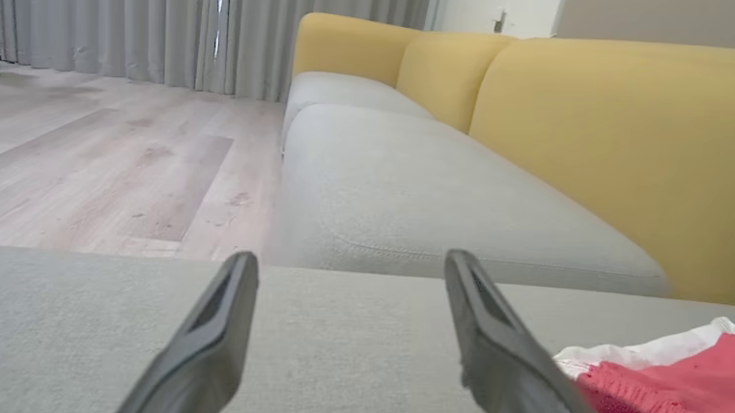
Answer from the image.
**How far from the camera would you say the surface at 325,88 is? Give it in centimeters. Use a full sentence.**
The surface at 325,88 lies at roughly 197.1 cm from the camera.

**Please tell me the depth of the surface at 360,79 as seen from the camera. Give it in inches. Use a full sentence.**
Measured from the camera, the surface at 360,79 is 99.8 in away.

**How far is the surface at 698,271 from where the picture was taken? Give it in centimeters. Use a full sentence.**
In camera coordinates, the surface at 698,271 has a depth of 73.1 cm.

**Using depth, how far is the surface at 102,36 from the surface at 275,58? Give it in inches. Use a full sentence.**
The vector from the surface at 102,36 to the surface at 275,58 has a length of 47.8 in.

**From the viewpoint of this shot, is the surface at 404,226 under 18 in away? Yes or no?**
No

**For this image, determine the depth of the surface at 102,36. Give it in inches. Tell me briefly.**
The surface at 102,36 sits 128.9 in from the camera.

